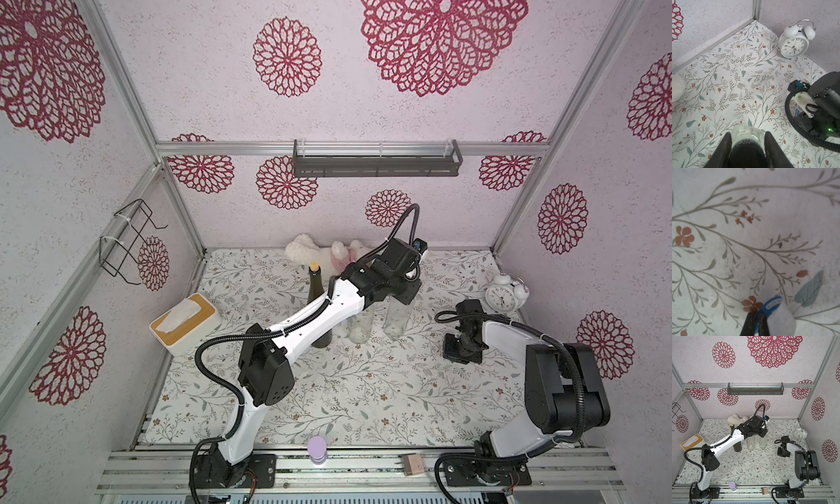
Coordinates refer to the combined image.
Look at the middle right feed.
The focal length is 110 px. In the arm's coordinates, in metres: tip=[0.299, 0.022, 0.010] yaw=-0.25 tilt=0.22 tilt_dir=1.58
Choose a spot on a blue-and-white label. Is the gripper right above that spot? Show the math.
Blue-and-white label: at (776, 318)
Going straight down, the gripper lands at: (756, 319)
Gap right in the picture ≈ 0.017 m
Gap up in the picture ≈ 0.006 m
Picture right, in the arm's axes = (cos(yaw), sin(yaw)) = (cos(-0.25), sin(-0.25)) = (0.969, -0.247)
Picture up, in the arm's axes = (-sin(yaw), cos(yaw)) = (0.247, 0.969)
Move = gap right · picture right + gap up · picture up = 0.017 · (0.969, -0.247) + 0.006 · (0.247, 0.969) = (0.018, 0.002) m
Goal = tip + move = (0.299, 0.022) + (0.018, 0.002) = (0.317, 0.024) m
Length of the move = √(0.018² + 0.002²) = 0.018 m
Lined up (within 0.02 m)? 0.018 < 0.02, so yes
